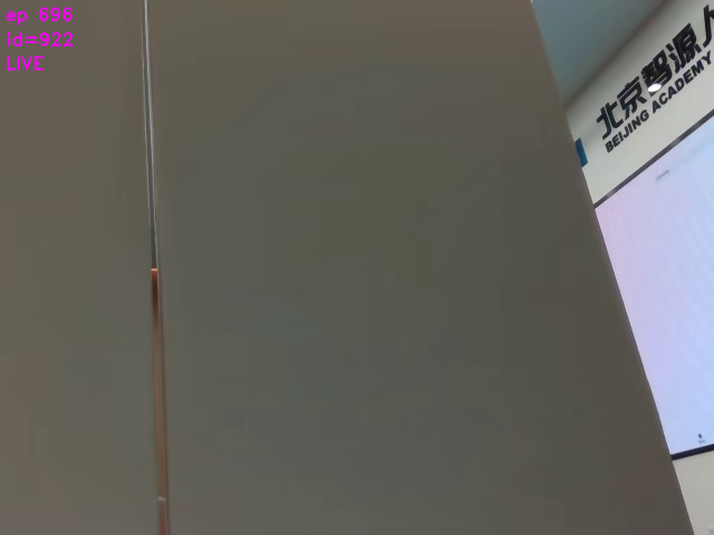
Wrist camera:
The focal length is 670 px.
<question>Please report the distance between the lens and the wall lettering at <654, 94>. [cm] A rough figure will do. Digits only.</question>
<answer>599</answer>
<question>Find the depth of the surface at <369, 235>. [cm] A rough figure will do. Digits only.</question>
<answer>53</answer>
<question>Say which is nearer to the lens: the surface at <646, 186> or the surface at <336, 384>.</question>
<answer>surface at <336, 384></answer>
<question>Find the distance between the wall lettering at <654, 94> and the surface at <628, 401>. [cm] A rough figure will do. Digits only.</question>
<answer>614</answer>
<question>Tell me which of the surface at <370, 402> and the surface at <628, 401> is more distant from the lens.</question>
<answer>surface at <628, 401></answer>
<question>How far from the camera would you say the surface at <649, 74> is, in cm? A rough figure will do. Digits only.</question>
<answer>605</answer>
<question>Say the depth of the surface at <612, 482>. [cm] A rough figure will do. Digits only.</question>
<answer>52</answer>
